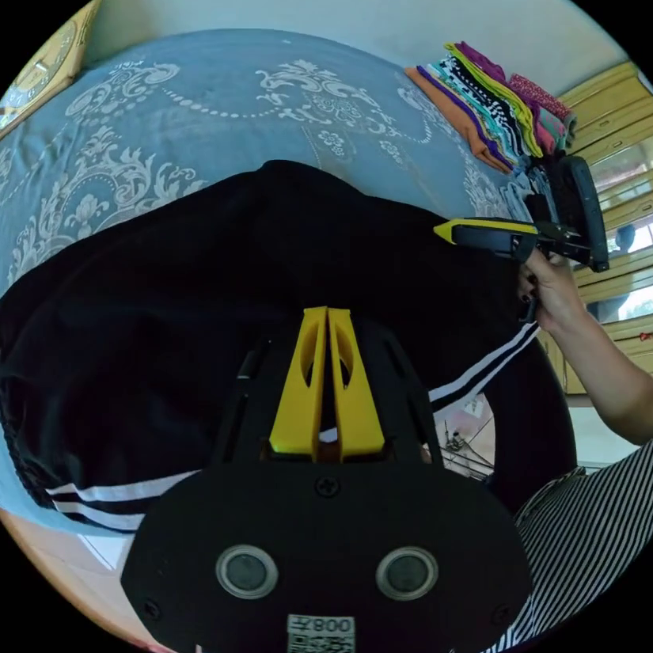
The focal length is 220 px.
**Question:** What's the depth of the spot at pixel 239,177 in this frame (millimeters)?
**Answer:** 285mm

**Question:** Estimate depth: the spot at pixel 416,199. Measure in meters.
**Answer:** 0.484m

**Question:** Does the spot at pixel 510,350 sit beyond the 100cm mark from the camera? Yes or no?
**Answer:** no

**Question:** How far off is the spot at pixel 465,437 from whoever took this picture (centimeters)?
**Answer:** 169.7cm

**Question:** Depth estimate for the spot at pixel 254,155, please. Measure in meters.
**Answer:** 0.341m

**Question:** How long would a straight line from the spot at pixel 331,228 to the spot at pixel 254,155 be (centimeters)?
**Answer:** 23.2cm

